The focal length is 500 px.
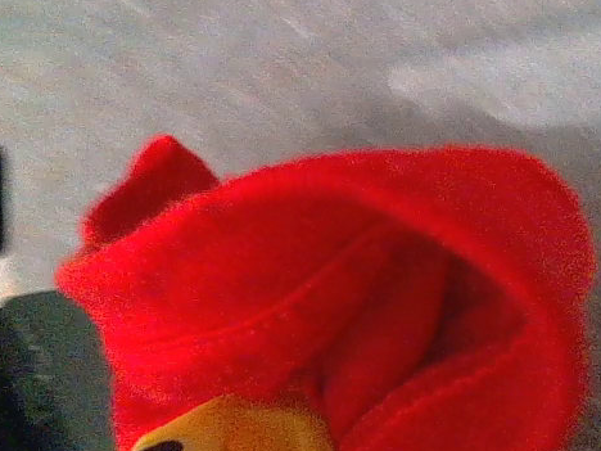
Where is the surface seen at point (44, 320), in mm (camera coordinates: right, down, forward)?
(-68, 25, 141)

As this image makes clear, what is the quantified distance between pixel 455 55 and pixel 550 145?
46mm

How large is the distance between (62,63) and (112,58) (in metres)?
0.08

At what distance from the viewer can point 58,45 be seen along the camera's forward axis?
0.40 metres

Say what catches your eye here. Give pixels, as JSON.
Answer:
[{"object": "red fabric", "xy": [355, 265]}]

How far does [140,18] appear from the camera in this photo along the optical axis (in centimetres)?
30.7

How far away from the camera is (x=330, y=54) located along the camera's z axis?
0.21m

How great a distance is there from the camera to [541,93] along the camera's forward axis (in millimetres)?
151

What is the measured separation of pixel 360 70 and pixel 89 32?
245 mm

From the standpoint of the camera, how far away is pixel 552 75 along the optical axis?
0.485 feet

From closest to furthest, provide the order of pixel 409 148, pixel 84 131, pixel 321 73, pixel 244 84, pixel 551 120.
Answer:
pixel 551 120, pixel 409 148, pixel 321 73, pixel 244 84, pixel 84 131

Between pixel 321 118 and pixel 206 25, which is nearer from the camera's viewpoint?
pixel 321 118

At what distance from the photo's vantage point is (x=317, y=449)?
6.4cm

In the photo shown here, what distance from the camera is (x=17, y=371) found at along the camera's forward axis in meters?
0.14

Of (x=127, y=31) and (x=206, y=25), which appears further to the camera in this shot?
(x=127, y=31)

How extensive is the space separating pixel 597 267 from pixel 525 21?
3.22 inches

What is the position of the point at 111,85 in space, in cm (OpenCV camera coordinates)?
(-13.0, -9.7, 35.2)

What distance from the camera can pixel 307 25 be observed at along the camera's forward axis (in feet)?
0.70
